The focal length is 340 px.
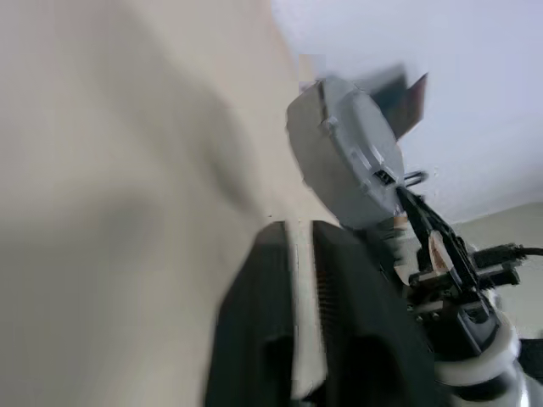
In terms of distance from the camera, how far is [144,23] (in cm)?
19.8

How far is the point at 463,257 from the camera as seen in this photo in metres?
0.200

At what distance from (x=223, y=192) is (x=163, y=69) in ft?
0.270

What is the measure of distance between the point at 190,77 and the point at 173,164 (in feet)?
0.274

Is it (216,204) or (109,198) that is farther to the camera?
(216,204)

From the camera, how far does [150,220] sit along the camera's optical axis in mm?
147

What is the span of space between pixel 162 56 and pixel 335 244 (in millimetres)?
181

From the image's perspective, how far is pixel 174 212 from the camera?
0.538ft

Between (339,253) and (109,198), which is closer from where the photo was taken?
(339,253)

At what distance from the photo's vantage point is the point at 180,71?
0.713ft

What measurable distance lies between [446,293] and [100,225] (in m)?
0.190

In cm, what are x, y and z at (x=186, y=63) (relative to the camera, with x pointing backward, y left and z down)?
(-22.9, 5.7, -10.0)

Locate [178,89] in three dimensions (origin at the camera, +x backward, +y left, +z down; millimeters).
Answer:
(-209, 57, -75)

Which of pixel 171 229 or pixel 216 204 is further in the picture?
pixel 216 204

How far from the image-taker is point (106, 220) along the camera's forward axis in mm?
124

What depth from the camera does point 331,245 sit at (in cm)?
7.8

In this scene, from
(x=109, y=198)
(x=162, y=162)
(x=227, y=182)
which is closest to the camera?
(x=109, y=198)

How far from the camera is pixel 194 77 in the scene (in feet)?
0.766

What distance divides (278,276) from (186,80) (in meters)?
0.191

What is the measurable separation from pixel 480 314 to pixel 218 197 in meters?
0.165

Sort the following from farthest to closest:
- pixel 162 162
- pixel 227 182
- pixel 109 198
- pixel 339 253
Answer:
1. pixel 227 182
2. pixel 162 162
3. pixel 109 198
4. pixel 339 253

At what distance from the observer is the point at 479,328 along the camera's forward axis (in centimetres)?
19.0

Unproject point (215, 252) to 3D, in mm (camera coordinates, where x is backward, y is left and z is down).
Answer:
(-184, 30, 24)
